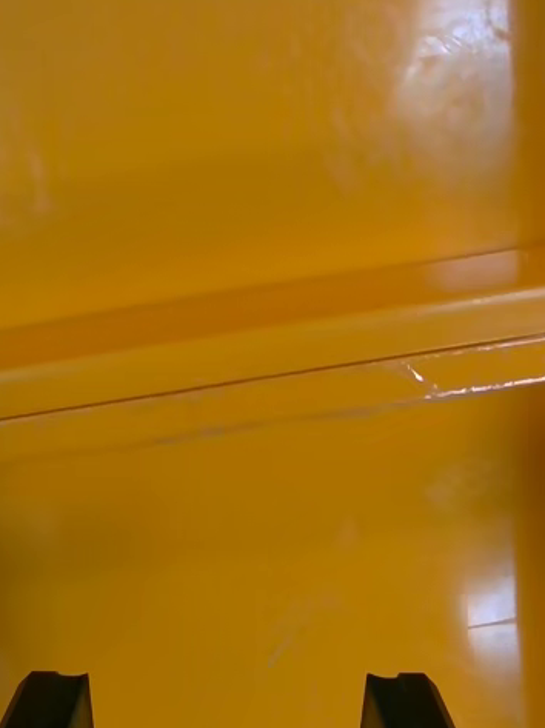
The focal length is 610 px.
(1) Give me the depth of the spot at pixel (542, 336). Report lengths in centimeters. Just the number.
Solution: 19.4
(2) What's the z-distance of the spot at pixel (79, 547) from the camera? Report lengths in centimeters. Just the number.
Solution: 26.6
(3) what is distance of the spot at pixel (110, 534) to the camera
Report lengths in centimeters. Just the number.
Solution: 26.6
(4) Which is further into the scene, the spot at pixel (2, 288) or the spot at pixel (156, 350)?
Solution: spot at pixel (2, 288)
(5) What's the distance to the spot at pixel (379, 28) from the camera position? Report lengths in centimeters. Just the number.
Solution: 22.8
